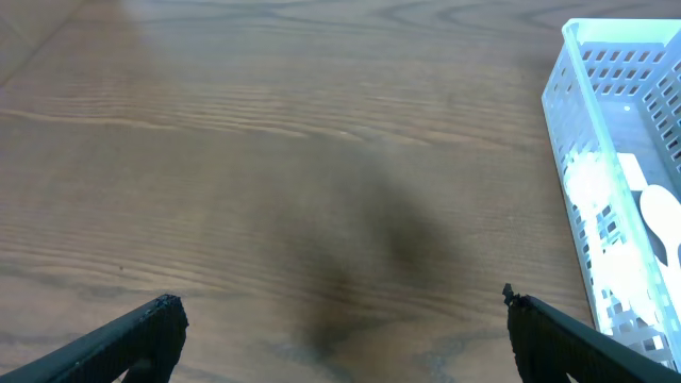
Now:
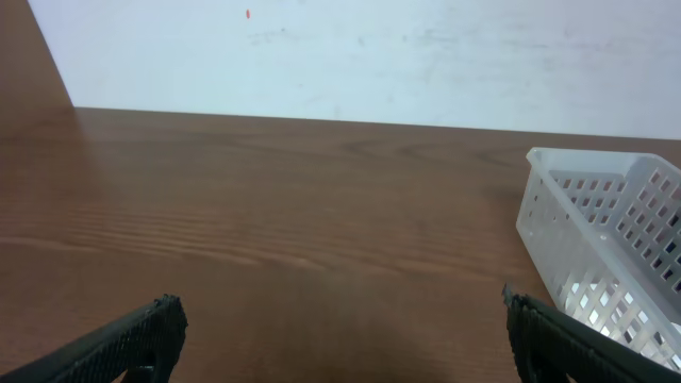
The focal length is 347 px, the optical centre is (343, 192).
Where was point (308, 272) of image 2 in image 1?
[348, 143]
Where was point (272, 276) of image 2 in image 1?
[319, 146]
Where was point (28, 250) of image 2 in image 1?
[125, 129]
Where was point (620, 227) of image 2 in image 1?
[647, 97]
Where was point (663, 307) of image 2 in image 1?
[657, 172]
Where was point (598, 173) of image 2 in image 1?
[636, 44]
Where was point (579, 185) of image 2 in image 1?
[613, 57]
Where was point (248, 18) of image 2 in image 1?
out of view
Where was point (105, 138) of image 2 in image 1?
[149, 16]
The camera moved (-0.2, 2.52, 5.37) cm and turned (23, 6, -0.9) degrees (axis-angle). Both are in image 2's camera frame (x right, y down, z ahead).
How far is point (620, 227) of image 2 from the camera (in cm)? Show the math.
Match in image 1: (647, 97)
Lens distortion: small
Corrected for the turn = (647, 97) rotated by (-23, -6, 0.9) degrees = (582, 245)
Parallax in x = 582 − 620 = -38 px
Pixels from centre = 582 − 343 = 239 px
Depth = (focal length × move right − pixels from centre × move ahead) / parallax = (347 × (-0.2) − 239 × 5.37) / (-38) = (-69.4 − 1283.43) / (-38) = -1352.83 / (-38) = 35.6 cm
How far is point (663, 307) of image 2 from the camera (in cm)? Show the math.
Match in image 1: (657, 172)
Lens distortion: small
Corrected for the turn = (657, 172) rotated by (-23, -6, 0.9) degrees = (612, 317)
Parallax in x = 612 − 663 = -51 px
Pixels from centre = 612 − 343 = 269 px
Depth = (focal length × move right − pixels from centre × move ahead) / parallax = (347 × (-0.2) − 269 × 5.37) / (-51) = (-69.4 − 1444.53) / (-51) = -1513.93 / (-51) = 29.7 cm
